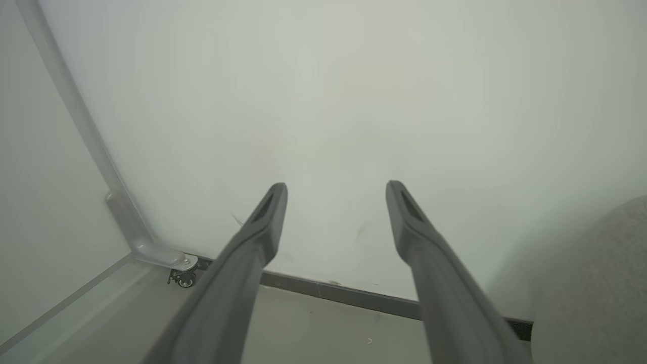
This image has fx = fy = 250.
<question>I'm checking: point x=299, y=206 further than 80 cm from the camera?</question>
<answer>no</answer>
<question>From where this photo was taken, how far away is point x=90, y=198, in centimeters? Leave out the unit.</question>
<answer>54.4</answer>
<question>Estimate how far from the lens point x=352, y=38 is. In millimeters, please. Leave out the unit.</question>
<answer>294</answer>
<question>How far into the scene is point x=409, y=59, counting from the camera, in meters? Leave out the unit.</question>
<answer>0.282</answer>
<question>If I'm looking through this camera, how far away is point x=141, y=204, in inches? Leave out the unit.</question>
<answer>24.3</answer>
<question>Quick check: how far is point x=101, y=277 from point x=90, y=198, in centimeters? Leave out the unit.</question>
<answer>19.1</answer>
